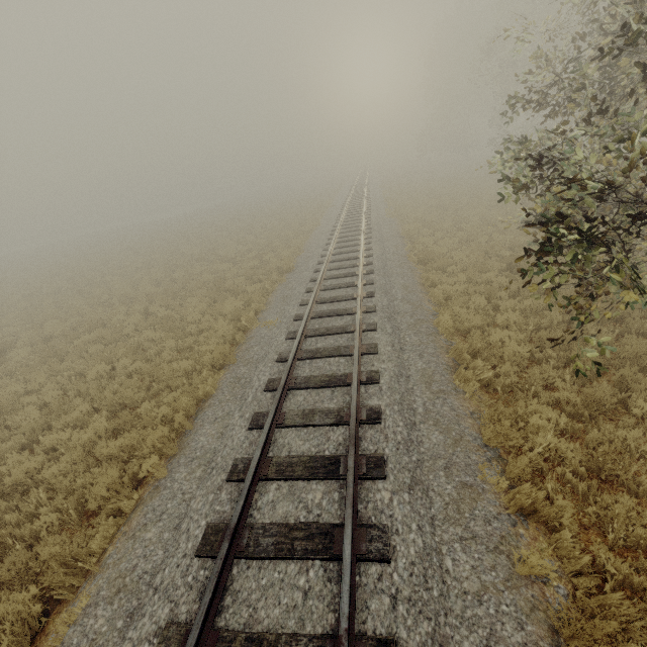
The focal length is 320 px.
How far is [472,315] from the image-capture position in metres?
8.55

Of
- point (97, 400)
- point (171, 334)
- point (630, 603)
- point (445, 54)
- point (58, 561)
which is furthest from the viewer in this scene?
point (445, 54)

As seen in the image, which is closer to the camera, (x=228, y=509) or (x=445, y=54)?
(x=228, y=509)

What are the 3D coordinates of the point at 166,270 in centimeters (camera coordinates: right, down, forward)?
(-993, -335, 2044)

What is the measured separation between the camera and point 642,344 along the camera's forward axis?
6.17 meters

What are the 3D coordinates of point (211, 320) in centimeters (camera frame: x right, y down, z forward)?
(-418, -9, 1211)

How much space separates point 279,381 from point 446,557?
14.4 feet

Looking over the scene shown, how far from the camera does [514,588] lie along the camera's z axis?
347cm

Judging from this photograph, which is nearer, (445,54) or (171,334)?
(171,334)

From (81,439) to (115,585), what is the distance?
4284 mm

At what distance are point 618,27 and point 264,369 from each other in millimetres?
11791

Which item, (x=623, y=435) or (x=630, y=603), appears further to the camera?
(x=623, y=435)

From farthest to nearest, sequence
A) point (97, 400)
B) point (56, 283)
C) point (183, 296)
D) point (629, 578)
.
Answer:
point (56, 283)
point (183, 296)
point (97, 400)
point (629, 578)

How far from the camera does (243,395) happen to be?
7.30m

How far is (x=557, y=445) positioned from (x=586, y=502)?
0.79 m

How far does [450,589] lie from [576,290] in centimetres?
435

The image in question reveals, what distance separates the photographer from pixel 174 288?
52.6 feet

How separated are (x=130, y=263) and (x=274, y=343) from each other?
21.5 metres

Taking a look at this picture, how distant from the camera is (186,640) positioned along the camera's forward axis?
11.2ft

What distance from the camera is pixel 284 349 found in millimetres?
8484

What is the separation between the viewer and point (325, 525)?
421cm

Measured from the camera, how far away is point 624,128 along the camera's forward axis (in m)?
6.33

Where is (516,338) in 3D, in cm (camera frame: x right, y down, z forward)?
(489, 37, 822)
